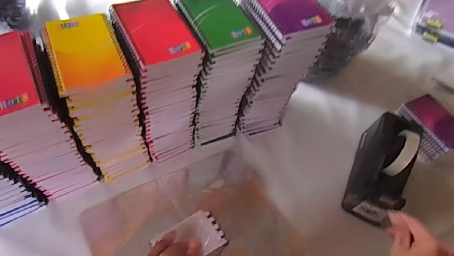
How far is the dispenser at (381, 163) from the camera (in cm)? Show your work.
Endpoints: (398, 115), (368, 223)
Real size ≈ 21.0 cm
Size in pixels = √((398 - 368)² + (223 - 115)²) = 112 px
Focal length ≈ 290 px
Distance = focal length · real size / size in pixels = 290 · 21.0 / 112 = 54.4 cm
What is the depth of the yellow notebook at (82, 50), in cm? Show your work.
Endpoints: (69, 18), (90, 91)
Real size ≈ 10.0 cm
Size in pixels = √((90 - 69)² + (91 - 18)²) = 76 px
Distance = focal length · real size / size in pixels = 290 · 10.0 / 76 = 38.2 cm
